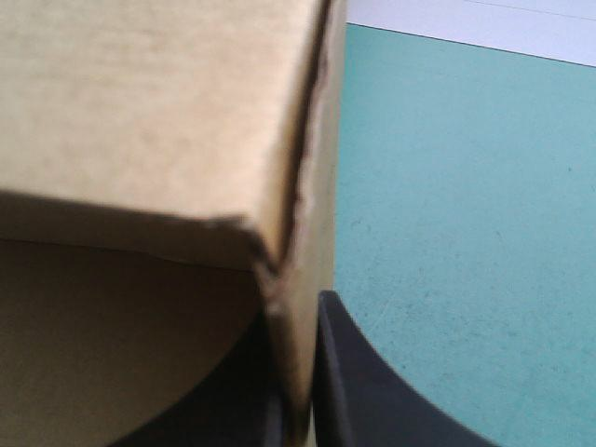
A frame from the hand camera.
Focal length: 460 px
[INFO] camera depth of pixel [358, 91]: 15.9 inches
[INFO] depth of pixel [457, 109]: 15.3 inches
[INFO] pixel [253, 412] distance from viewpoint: 2.7 inches
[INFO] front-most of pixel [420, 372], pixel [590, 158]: pixel [420, 372]
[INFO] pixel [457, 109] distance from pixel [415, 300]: 7.3 inches
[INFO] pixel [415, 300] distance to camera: 11.1 inches
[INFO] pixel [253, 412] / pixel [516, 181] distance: 12.8 inches
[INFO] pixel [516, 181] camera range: 13.5 inches
